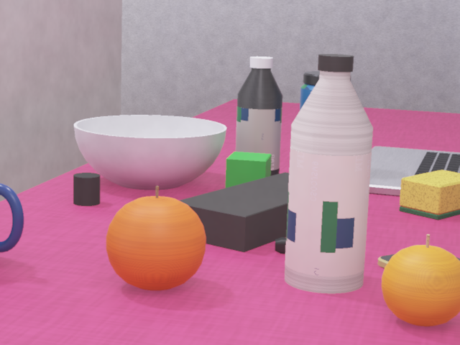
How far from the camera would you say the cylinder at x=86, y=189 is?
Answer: Its depth is about 1.085 meters.
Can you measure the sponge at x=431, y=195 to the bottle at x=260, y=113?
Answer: About 0.267 meters, straight-line.
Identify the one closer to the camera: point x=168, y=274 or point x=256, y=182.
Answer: The closer one is point x=168, y=274.
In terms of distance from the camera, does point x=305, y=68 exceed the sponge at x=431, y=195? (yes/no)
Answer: Yes
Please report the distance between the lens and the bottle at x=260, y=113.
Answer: The camera is 1.239 meters from the bottle at x=260, y=113.
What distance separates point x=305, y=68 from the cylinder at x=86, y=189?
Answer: About 2.951 meters.
